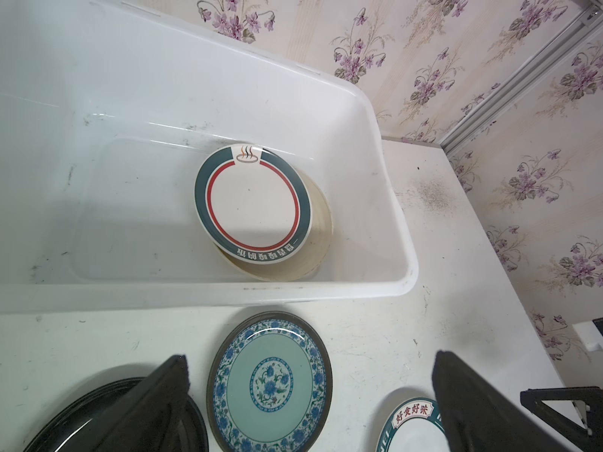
farther from viewpoint pixel column 107, row 381 vs pixel column 159, row 212:
Pixel column 159, row 212.
sensor-to-teal-rimmed plate at column 254, row 204 distance:
15.3 in.
pixel column 189, row 333 z distance from camera:
12.1 in.
camera proximity pixel column 449, row 45 vs pixel column 17, row 80:
Pixel column 17, row 80.
dist the teal-rimmed plate at column 254, row 204 to pixel column 368, row 370:
11.2 in.
camera depth of pixel column 124, row 161:
14.3 in.
pixel column 368, row 370 observed depth:
14.4 in.
